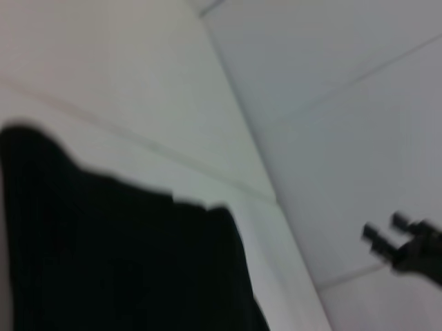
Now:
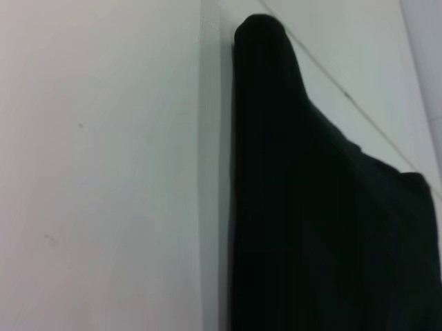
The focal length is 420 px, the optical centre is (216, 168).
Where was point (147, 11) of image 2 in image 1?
out of view
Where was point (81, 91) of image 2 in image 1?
out of view
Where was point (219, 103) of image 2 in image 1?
out of view
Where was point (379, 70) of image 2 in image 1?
[195, 96]
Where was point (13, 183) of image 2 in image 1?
out of view
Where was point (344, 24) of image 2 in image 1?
[148, 64]
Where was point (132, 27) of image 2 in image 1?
out of view
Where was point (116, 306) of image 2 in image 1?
out of view
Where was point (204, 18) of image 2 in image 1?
out of view
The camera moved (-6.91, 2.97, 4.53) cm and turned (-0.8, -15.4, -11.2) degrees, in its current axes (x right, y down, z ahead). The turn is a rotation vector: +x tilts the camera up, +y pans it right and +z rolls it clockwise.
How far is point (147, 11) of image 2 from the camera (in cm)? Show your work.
Same point in image 1: out of view, so can't triangulate
Depth by eye ≈ 22.1 cm
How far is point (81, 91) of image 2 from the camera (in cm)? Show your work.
Same point in image 1: out of view, so can't triangulate
Depth by eye ≈ 17.1 cm
